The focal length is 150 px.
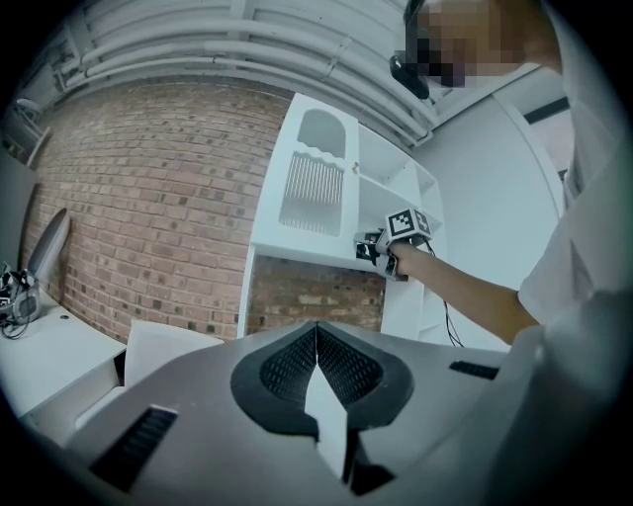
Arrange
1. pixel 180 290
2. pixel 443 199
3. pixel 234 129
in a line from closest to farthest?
pixel 180 290
pixel 234 129
pixel 443 199

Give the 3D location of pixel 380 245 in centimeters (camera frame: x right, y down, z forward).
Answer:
(14.9, -0.9, 32.4)

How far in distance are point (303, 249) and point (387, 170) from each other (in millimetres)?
822

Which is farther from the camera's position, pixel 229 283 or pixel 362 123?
pixel 362 123

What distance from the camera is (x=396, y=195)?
1.918 ft

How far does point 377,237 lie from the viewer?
14.09 inches

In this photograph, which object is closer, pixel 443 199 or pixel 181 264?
pixel 181 264

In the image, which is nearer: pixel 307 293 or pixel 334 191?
pixel 334 191

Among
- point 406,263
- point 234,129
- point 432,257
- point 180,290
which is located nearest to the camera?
point 432,257

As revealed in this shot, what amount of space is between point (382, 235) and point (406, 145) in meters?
1.768

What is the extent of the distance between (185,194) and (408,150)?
2023mm

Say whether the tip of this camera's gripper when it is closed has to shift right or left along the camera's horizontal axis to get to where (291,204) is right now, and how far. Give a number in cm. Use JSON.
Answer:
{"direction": "left", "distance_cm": 7.3}

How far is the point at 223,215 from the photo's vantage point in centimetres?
59.3

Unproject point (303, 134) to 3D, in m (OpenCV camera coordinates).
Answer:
(-0.042, -0.408, 0.451)

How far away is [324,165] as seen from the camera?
0.447 metres

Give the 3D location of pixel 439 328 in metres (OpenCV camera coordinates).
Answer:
(0.713, 0.453, 0.647)

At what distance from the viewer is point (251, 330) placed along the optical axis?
0.586 metres

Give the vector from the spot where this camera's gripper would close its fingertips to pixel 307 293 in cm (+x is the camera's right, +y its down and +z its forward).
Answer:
(-4.7, 15.6, 59.2)

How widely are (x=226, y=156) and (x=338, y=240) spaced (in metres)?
0.711

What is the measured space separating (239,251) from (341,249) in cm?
44.6

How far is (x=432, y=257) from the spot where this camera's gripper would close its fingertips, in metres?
0.286

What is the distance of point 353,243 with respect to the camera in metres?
0.431

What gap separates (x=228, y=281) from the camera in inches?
22.69

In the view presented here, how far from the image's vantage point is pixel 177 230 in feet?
1.665

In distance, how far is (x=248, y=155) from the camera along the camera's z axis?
66.1 centimetres

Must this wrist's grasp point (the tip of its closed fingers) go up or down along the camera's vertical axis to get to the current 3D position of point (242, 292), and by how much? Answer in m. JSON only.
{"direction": "down", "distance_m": 0.046}

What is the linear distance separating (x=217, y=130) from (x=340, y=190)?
79.1 centimetres
